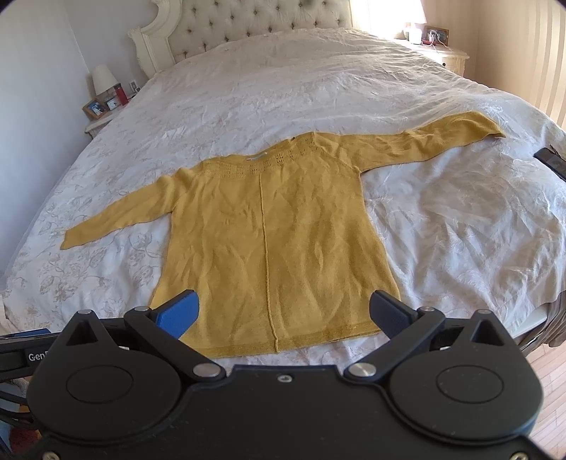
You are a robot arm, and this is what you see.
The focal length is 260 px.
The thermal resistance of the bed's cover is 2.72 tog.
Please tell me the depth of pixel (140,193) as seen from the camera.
574 millimetres
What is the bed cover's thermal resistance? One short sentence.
The bed cover's thermal resistance is 2.72 tog.
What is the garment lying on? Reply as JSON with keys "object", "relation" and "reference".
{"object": "garment", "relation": "on", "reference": "bed"}
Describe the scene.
A mustard-yellow long-sleeved garment is spread out on a large bed with pale bedding and a tufted headboard. Nightstands stand on either side of the bed, one with a lamp and picture frames. Black gripper parts with blue pads fill the bottom of the view.
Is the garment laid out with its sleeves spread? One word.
Yes
